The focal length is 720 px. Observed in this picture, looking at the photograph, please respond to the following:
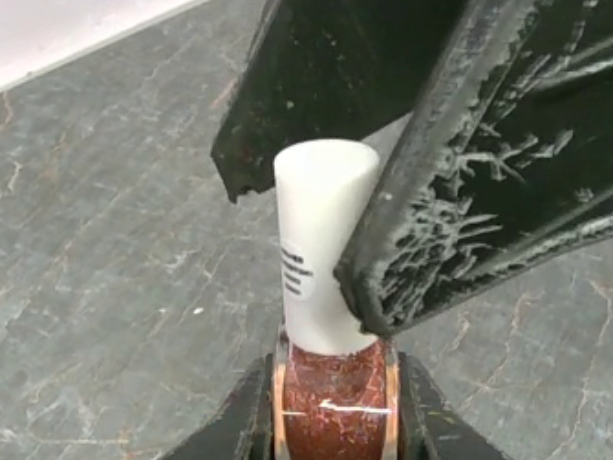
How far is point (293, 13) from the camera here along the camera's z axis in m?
0.134

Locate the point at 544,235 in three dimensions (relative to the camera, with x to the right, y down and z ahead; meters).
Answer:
(0.033, 0.001, 0.097)

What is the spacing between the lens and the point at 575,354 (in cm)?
56.6

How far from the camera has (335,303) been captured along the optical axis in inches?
4.16

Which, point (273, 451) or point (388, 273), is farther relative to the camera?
point (273, 451)

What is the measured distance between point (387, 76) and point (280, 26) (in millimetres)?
25

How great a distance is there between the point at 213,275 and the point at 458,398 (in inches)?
8.76

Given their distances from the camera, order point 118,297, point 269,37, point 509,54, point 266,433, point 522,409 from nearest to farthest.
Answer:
point 509,54
point 266,433
point 269,37
point 522,409
point 118,297

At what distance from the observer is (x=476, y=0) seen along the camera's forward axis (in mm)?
87

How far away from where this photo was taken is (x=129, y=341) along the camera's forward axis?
0.544 metres

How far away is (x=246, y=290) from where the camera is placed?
0.590 meters

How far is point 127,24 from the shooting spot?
875 mm

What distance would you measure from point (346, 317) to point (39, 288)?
517mm

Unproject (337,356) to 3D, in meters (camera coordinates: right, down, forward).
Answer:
(0.005, 0.020, 0.110)

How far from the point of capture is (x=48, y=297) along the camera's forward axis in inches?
22.42

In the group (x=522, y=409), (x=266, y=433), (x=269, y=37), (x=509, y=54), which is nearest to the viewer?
(x=509, y=54)

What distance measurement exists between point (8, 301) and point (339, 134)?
48.6 centimetres

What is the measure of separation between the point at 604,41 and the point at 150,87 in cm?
74.1

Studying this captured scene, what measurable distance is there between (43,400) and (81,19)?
0.492 meters

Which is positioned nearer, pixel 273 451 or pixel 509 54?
pixel 509 54

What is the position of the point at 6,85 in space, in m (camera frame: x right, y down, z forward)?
(-0.308, -0.147, 0.770)

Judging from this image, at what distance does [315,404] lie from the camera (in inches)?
4.21

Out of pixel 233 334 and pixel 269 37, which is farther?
pixel 233 334
